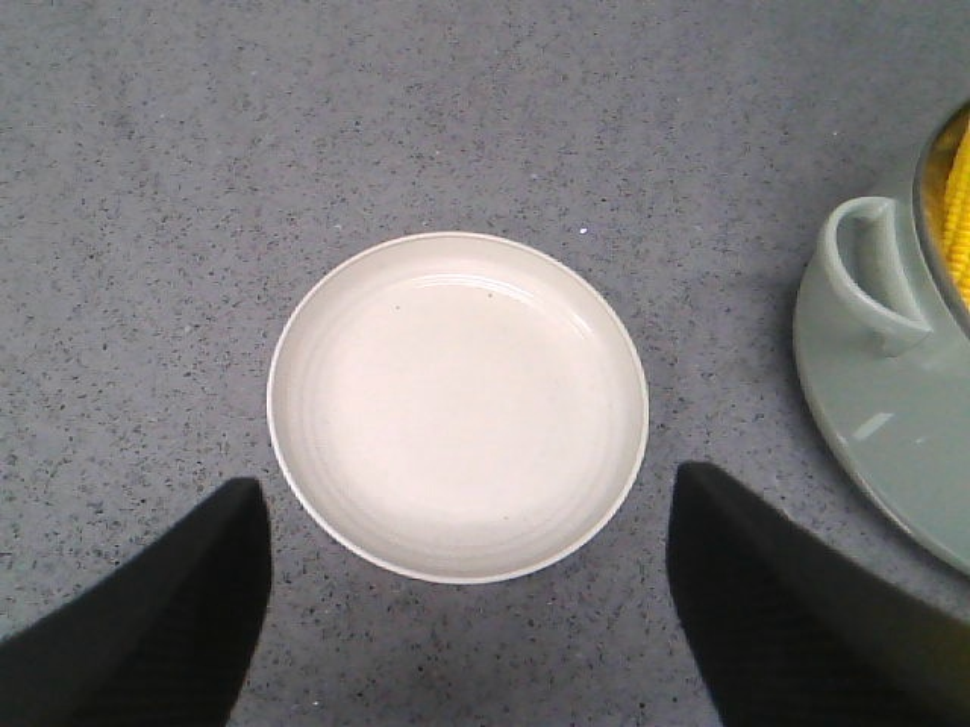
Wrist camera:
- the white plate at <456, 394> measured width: 190 millimeters
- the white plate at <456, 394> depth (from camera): 404 millimeters
